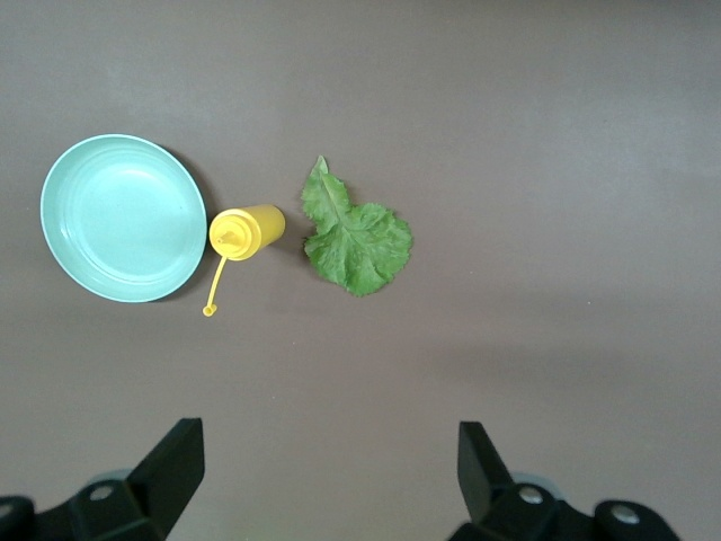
I want to know how far the point at (x=117, y=408) is from the camera. (in m) A rough figure will do. Answer in a sentence.
The point at (x=117, y=408) is at a depth of 0.59 meters.
I want to know how far the point at (x=406, y=162) is from the camera. (in m) A rough figure will do. Answer in a sentence.
The point at (x=406, y=162) is at a depth of 0.52 meters.
I want to know how far the point at (x=544, y=86) is from the camera. (in m) A rough figure will do. Answer in a sentence.
The point at (x=544, y=86) is at a depth of 0.50 meters.
